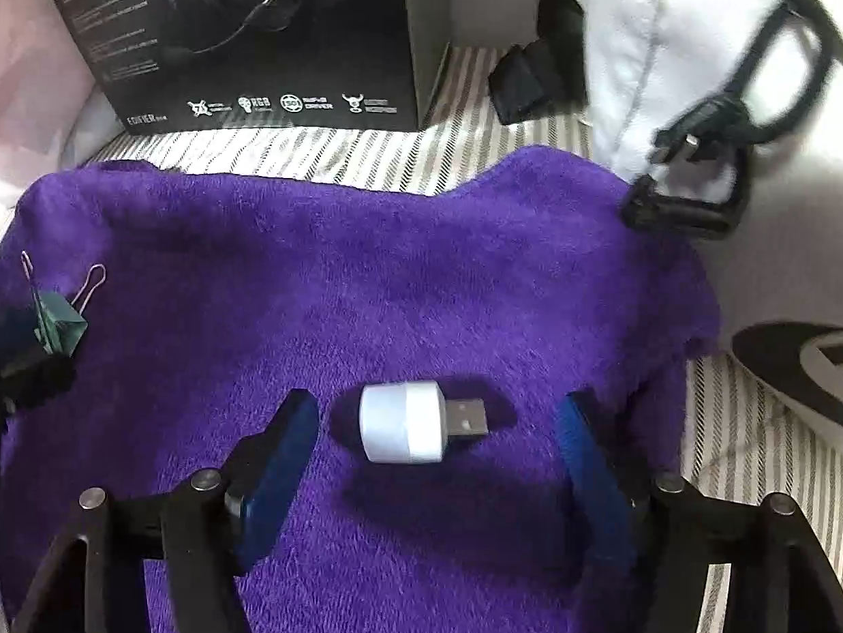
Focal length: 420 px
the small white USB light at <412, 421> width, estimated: 23 millimeters.
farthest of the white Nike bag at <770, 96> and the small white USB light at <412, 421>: The small white USB light.
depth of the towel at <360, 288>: 142 millimeters.
